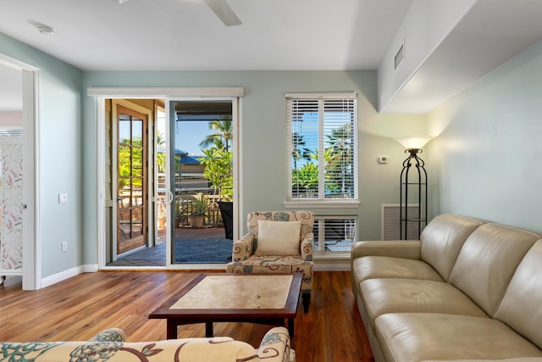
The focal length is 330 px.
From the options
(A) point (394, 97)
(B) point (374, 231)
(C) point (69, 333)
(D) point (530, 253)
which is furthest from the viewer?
(B) point (374, 231)

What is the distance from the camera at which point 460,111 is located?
3180 millimetres

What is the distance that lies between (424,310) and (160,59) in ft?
12.5

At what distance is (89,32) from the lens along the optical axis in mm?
3275

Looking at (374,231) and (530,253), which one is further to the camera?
(374,231)

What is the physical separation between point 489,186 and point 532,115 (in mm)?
693

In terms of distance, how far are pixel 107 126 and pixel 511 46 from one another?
15.8ft

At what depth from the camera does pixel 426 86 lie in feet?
9.91

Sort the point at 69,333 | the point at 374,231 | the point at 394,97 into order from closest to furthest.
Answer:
the point at 69,333, the point at 394,97, the point at 374,231

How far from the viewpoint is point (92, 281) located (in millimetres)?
3973

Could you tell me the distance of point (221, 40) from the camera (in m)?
3.47

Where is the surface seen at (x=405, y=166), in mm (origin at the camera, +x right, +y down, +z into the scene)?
(1681, -180, 4145)

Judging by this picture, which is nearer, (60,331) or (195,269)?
(60,331)

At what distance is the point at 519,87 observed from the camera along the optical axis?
2277 mm

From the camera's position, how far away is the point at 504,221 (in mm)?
2463

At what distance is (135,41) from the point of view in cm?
350

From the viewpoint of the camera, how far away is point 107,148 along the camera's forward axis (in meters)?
4.89

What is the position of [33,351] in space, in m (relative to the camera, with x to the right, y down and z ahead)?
(-0.44, 0.32, 0.61)

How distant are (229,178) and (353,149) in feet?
5.76

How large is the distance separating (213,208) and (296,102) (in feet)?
6.28

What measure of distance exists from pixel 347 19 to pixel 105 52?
272cm

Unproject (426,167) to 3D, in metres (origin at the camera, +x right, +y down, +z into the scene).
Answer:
(1.98, -0.17, 4.22)
